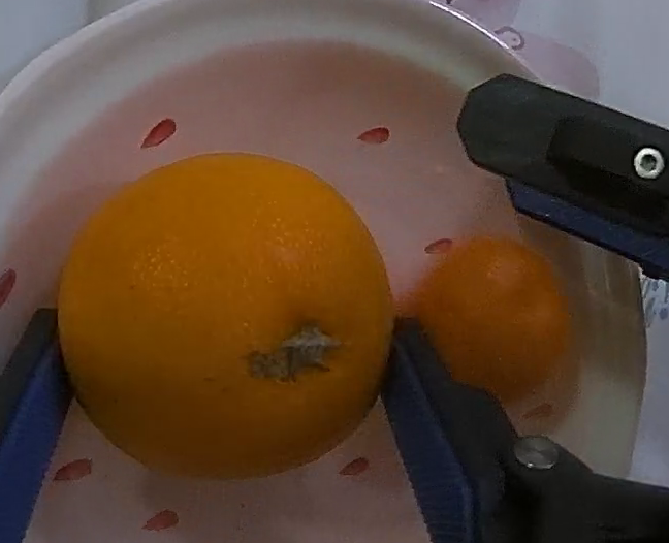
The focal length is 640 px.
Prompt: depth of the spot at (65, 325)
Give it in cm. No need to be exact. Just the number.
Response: 10

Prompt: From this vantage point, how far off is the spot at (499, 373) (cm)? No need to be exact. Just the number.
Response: 15

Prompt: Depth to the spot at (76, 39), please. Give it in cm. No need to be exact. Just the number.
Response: 11

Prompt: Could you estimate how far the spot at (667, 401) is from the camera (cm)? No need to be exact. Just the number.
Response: 21

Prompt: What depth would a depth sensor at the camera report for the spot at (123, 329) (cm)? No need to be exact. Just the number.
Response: 9

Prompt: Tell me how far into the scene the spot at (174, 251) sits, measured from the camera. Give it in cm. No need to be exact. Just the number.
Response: 9

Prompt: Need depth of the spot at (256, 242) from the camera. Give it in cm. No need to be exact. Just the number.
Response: 9

